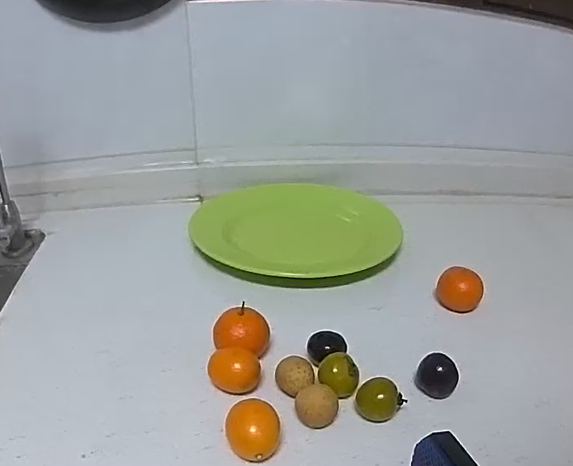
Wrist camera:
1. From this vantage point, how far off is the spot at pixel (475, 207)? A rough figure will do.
It's about 63 cm away.
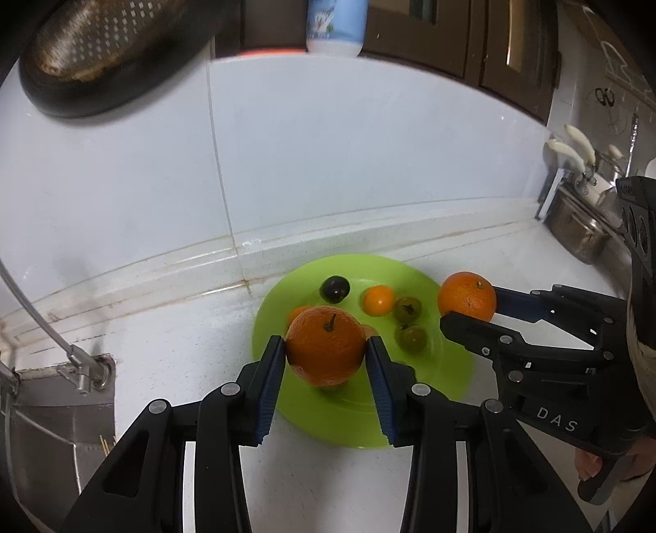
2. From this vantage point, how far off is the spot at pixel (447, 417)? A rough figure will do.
It's about 6 cm away.
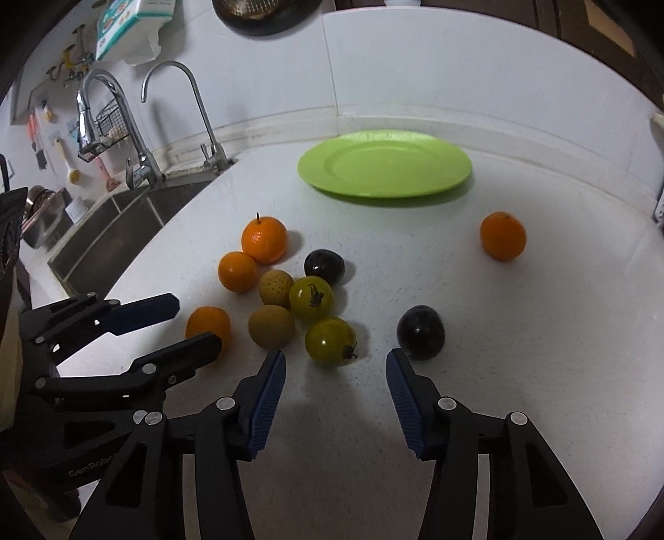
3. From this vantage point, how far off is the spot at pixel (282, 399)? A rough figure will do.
It's about 14 cm away.
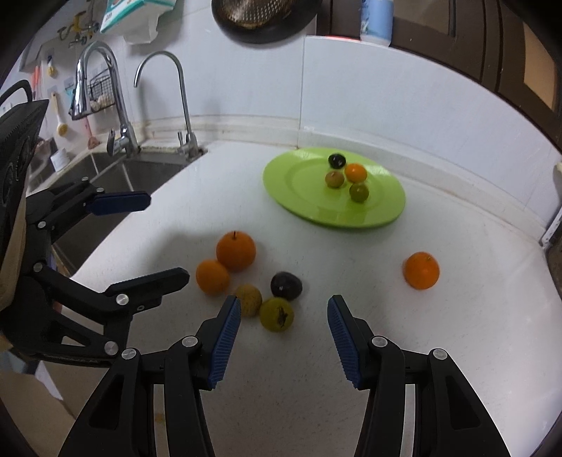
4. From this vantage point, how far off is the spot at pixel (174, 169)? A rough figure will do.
It's about 39 cm away.
